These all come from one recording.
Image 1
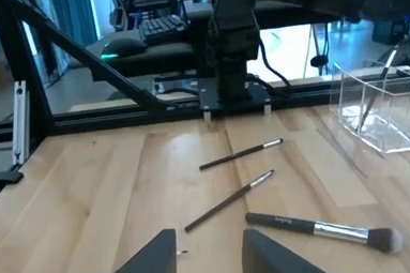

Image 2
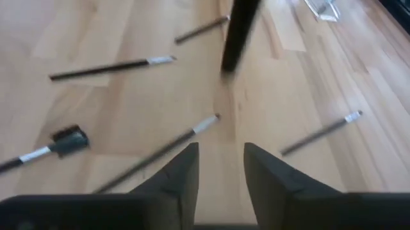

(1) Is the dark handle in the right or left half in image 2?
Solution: left
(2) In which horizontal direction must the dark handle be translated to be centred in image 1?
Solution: left
